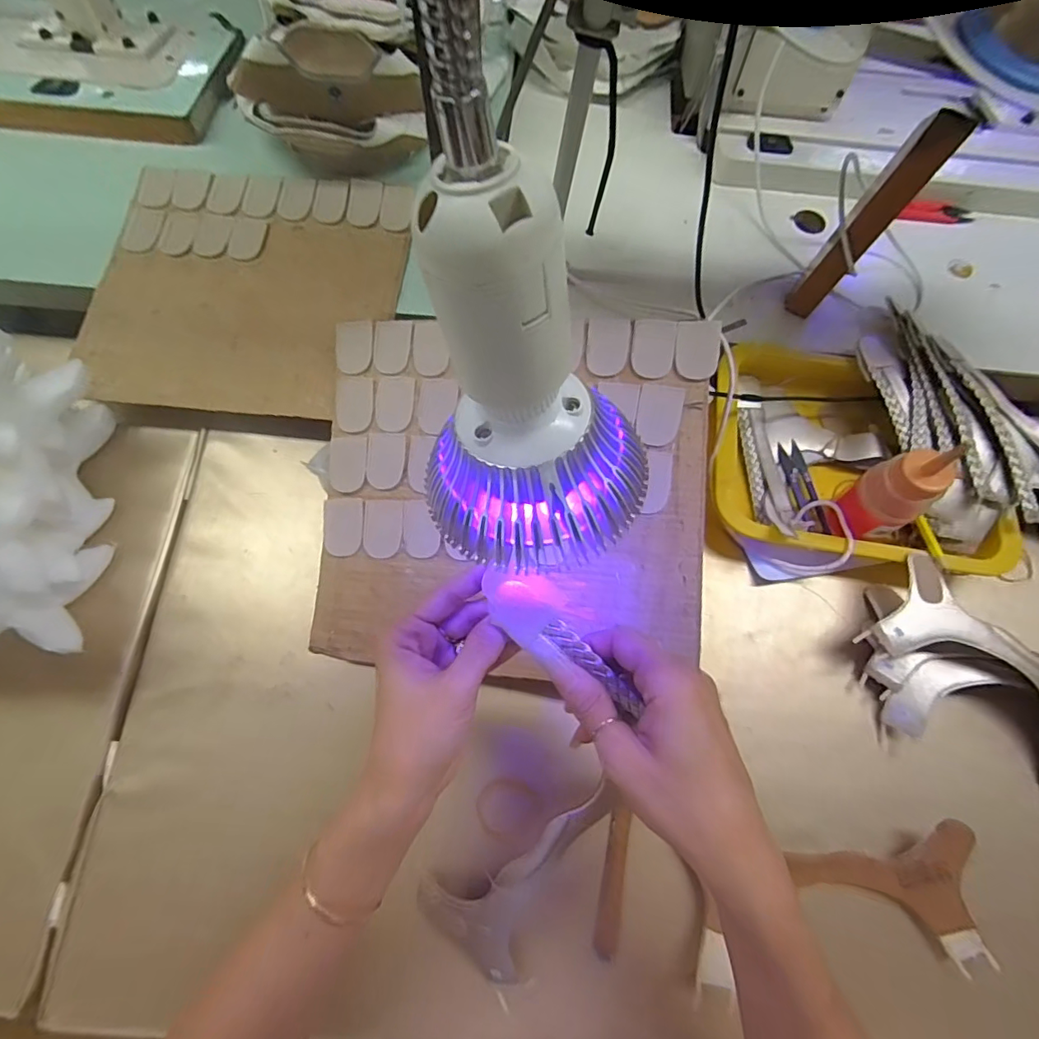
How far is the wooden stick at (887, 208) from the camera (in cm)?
43.0
